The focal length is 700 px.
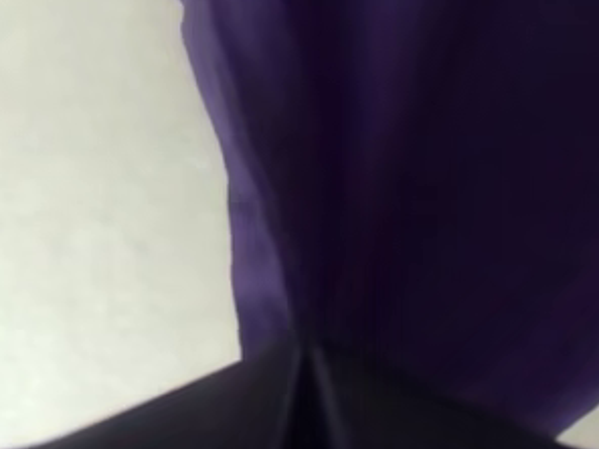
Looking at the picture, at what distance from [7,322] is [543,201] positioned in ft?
0.471

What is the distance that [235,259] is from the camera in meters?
0.171

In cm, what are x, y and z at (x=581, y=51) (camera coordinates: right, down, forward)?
(8.0, -4.8, 18.2)

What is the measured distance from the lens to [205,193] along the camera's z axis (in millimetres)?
175

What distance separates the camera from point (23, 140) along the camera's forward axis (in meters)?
0.176

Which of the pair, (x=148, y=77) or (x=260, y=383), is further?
(x=148, y=77)

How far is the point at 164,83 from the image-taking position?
0.180 metres

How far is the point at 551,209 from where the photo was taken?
0.176 m

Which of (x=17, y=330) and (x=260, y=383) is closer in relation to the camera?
(x=260, y=383)

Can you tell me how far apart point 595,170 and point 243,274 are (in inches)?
3.87

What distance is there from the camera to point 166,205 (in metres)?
0.174

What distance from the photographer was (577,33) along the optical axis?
0.600 ft

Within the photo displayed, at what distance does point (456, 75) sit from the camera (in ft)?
0.592

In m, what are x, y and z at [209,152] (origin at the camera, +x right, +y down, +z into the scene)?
(-0.023, -0.018, 0.177)

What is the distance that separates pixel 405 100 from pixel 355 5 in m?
0.028

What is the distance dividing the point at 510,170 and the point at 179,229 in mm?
87

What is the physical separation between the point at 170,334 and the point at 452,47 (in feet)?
0.345

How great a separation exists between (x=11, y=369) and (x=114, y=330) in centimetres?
3.0

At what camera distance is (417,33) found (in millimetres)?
178

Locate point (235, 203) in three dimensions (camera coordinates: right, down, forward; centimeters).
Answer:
(-1.6, -0.5, 17.2)
